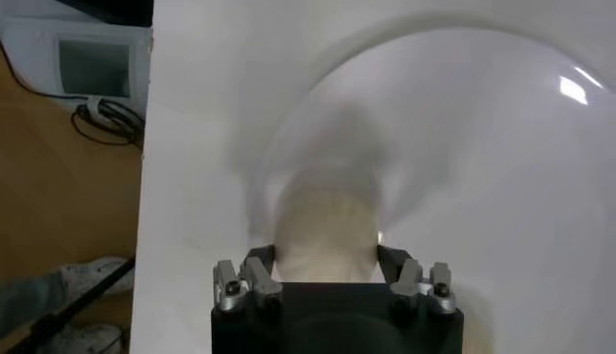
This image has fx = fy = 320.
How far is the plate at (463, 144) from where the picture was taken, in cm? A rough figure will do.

roughly 25 cm

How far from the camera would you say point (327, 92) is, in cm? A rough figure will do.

roughly 23 cm

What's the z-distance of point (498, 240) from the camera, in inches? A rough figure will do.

roughly 10 in

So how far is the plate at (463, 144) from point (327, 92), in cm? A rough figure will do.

roughly 12 cm

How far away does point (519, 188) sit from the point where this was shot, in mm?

roughly 253 mm

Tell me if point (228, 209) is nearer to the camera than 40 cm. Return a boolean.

true

